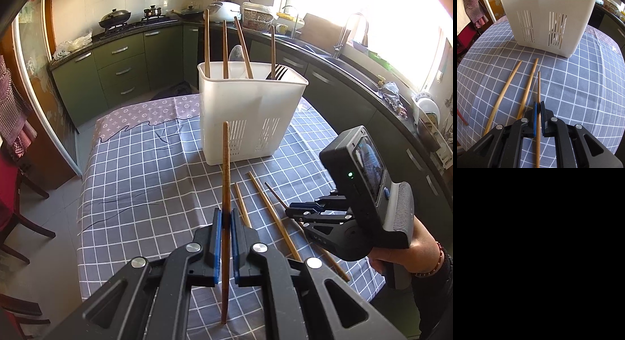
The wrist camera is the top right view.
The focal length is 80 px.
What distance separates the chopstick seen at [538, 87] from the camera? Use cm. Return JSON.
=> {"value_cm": 13.8}
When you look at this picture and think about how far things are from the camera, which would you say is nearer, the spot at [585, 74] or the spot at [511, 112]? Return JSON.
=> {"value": "spot at [511, 112]"}
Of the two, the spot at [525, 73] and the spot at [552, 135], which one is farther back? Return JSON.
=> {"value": "spot at [525, 73]"}
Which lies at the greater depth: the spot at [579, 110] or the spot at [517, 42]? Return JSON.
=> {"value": "spot at [517, 42]"}
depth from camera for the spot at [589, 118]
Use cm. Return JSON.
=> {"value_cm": 11.9}
